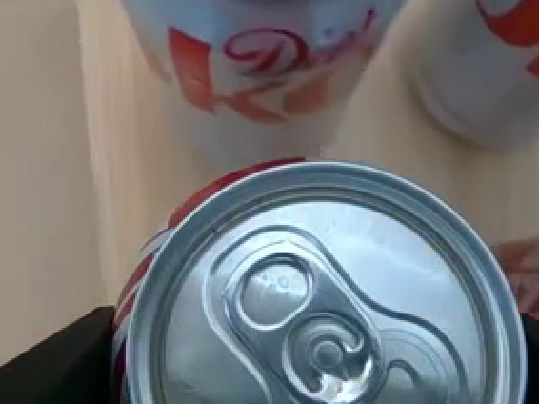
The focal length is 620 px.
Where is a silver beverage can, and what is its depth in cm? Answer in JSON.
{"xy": [322, 355], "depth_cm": 9.0}
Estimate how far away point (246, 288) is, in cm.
9.1
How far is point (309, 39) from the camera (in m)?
0.112
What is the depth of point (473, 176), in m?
0.223
